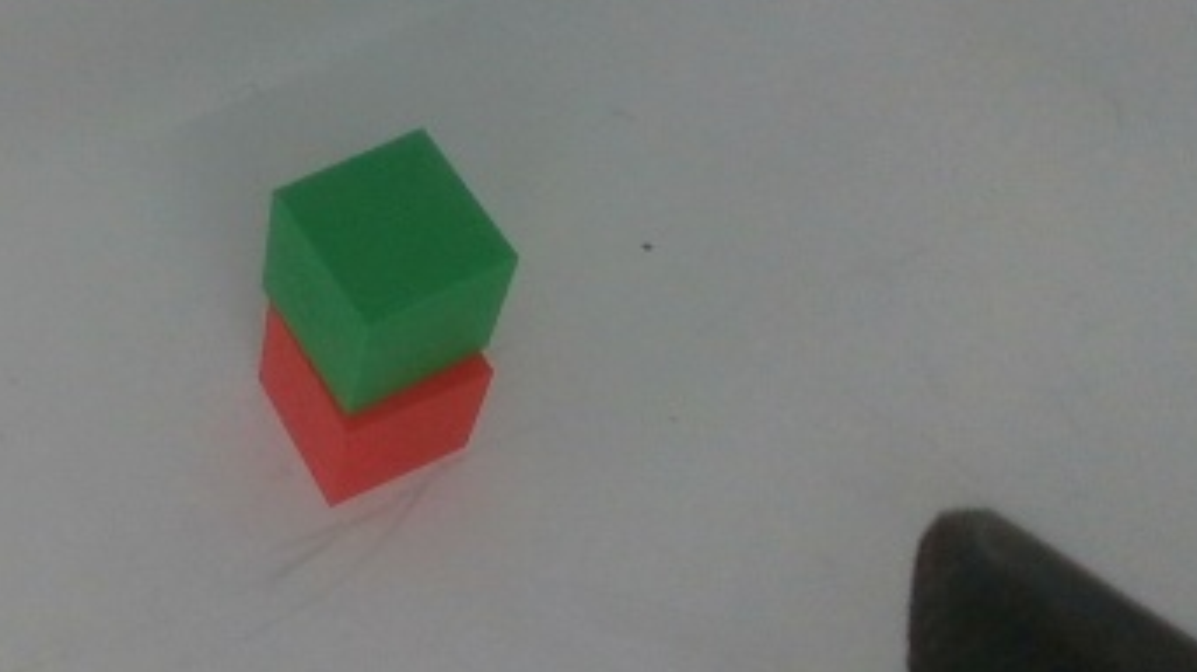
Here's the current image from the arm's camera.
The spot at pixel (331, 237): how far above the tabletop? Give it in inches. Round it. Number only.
4
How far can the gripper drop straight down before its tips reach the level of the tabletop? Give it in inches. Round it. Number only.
14
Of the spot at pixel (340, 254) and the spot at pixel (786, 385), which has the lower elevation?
spot at pixel (786, 385)
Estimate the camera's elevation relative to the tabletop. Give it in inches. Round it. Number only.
18
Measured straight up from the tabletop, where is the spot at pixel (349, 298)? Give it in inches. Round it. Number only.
4
